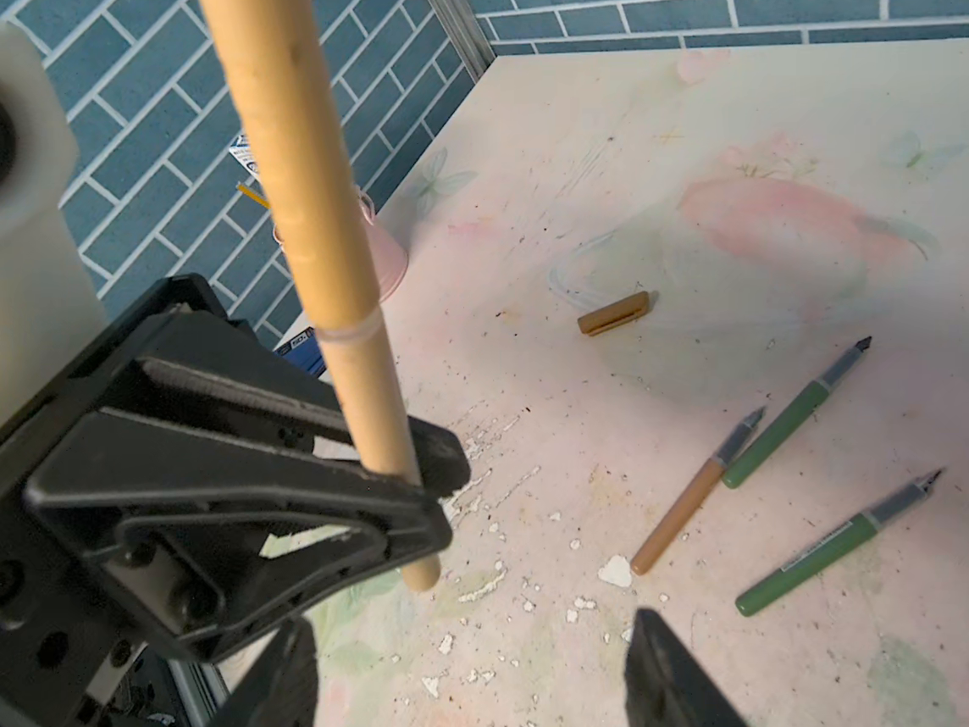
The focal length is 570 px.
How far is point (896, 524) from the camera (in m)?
0.300
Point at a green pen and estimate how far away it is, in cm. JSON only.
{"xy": [867, 521], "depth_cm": 30.0}
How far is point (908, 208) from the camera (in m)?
0.389
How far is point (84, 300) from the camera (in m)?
0.147
